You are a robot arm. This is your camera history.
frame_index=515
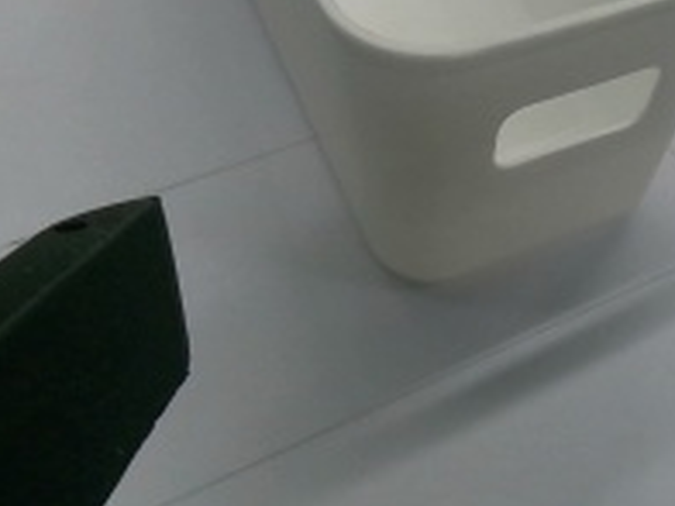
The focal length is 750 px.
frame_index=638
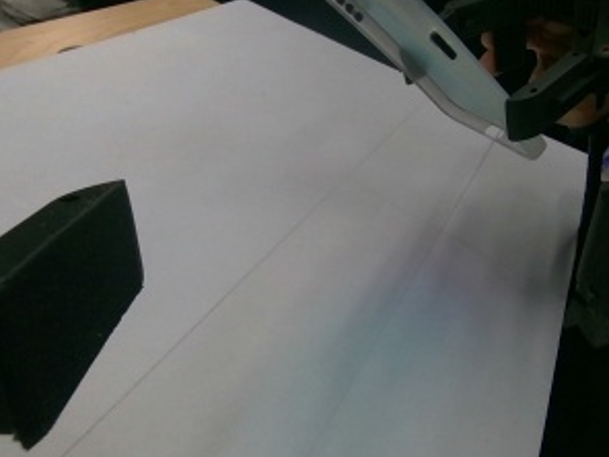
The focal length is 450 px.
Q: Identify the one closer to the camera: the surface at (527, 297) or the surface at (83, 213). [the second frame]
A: Looks like the surface at (83, 213).
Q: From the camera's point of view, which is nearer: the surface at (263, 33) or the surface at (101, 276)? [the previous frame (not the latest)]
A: The surface at (101, 276), I think.
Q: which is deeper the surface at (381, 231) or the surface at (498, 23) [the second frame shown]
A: The surface at (381, 231) sits farther back.
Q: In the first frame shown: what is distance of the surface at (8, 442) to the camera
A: It's 6.9 centimetres away.
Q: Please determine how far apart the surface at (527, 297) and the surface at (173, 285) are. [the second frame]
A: Approximately 25.3 centimetres.
